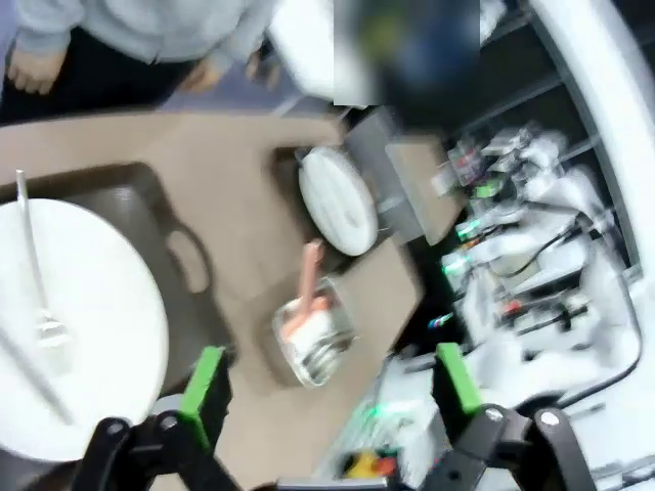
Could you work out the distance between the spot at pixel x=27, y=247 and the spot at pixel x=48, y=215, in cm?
roughly 4.2 centimeters
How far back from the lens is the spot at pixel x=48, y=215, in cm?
It's roughly 30.2 centimeters from the lens.
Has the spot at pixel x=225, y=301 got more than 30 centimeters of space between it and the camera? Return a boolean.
True
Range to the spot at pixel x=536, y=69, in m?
That's 2.967 meters.
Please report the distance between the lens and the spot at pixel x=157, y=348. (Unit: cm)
36.2 centimeters.
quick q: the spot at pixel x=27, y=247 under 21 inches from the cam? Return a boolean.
True
